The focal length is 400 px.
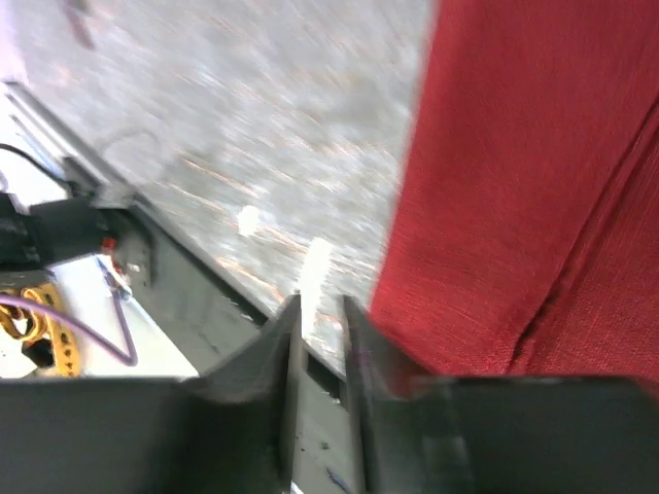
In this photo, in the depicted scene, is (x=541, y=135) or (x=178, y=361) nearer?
(x=541, y=135)

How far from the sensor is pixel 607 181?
12.2 centimetres

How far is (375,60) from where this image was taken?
0.17 m

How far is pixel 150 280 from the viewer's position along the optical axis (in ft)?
1.29

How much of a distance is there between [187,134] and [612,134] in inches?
9.90

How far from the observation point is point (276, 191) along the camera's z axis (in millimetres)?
237

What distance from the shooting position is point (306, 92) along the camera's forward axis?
20.0 cm

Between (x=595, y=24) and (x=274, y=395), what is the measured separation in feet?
0.44

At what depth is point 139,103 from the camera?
1.042 ft

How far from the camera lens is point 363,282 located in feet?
0.69

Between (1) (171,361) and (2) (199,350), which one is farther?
(1) (171,361)

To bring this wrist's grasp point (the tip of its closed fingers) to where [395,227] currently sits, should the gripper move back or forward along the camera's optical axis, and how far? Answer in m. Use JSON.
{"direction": "forward", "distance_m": 0.032}

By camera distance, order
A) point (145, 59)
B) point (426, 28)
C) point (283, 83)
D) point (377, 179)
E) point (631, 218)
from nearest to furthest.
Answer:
point (631, 218), point (426, 28), point (377, 179), point (283, 83), point (145, 59)

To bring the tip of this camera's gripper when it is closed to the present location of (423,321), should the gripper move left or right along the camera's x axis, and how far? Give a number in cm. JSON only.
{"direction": "right", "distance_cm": 4.5}

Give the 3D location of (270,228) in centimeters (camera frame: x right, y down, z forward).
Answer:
(-3.6, -1.2, 25.1)

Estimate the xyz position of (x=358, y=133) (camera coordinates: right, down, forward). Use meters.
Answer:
(0.014, -0.053, 0.186)

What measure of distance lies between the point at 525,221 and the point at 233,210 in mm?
189

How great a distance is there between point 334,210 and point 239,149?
0.08 metres

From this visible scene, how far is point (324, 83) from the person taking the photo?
0.19 meters

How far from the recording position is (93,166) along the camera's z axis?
1.394 feet

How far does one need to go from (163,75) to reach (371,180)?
189 millimetres

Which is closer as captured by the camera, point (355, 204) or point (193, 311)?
point (355, 204)

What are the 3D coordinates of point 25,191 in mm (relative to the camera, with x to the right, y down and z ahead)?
(-494, -92, 650)

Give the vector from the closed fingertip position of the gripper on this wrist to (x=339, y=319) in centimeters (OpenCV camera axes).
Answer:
(0.9, 2.1, 8.4)

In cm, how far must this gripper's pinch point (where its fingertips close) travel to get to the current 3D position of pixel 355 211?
6.7

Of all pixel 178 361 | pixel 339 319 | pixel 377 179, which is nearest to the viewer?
pixel 377 179

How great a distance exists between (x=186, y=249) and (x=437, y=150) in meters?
0.24
